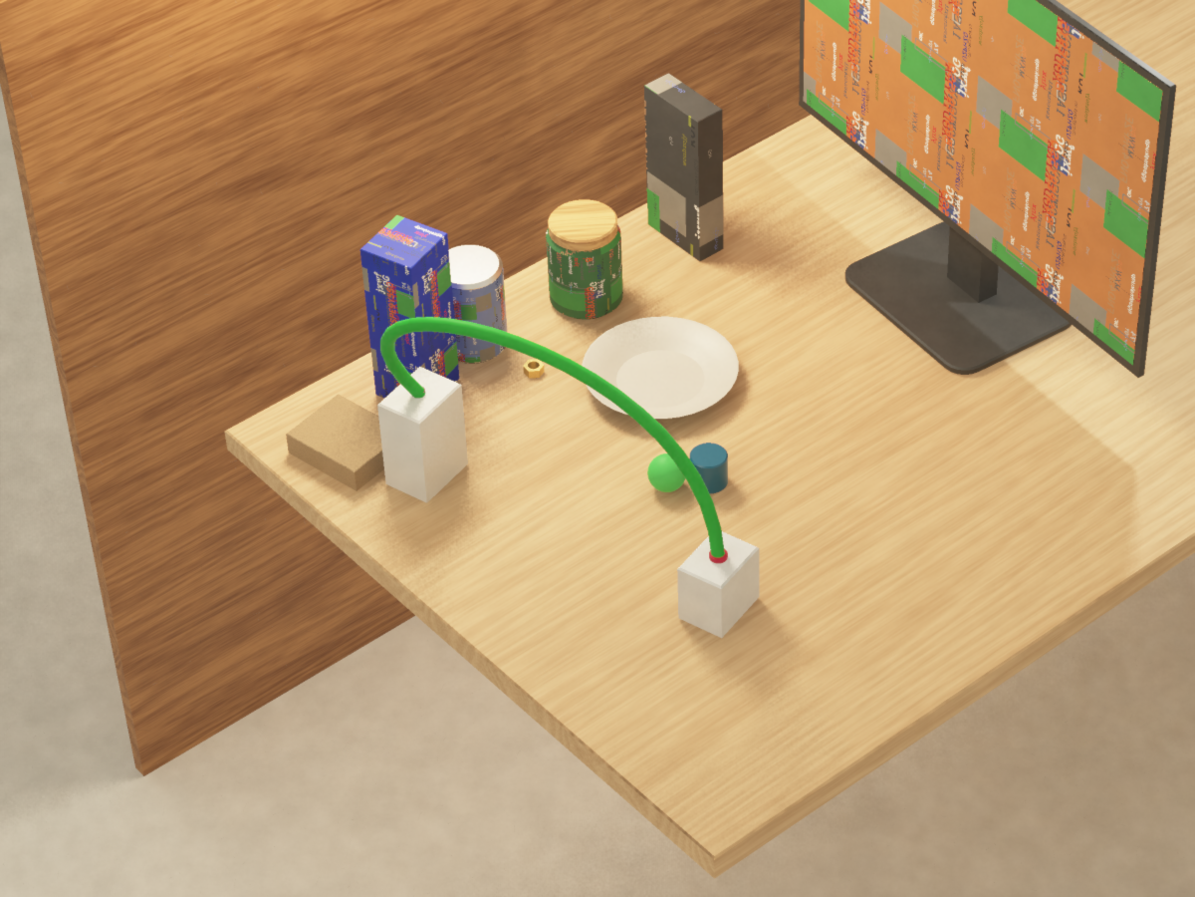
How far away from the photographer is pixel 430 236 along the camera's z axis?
3.184 metres

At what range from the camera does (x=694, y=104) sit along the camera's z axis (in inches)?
131.89

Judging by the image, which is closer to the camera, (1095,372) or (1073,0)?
(1095,372)

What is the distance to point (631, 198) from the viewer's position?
13.305 ft

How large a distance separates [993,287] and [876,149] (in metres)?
0.200

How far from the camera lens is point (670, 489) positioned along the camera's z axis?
316.1 cm

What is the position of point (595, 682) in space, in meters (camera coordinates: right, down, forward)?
(-0.002, 0.224, 2.983)

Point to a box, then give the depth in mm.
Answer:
[408,291], 3171 mm

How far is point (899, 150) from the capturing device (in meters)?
3.365

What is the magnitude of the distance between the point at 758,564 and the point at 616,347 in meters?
0.401

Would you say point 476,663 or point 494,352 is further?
point 494,352

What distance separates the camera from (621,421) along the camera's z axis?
3262 mm

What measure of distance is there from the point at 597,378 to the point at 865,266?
59.7 cm

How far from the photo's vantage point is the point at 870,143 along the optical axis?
3410 mm

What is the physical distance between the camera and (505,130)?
3.826 metres

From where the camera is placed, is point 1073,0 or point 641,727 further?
point 1073,0

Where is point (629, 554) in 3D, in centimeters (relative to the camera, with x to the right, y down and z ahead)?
(3.2, 10.6, 311.2)

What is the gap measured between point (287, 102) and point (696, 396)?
2.090ft
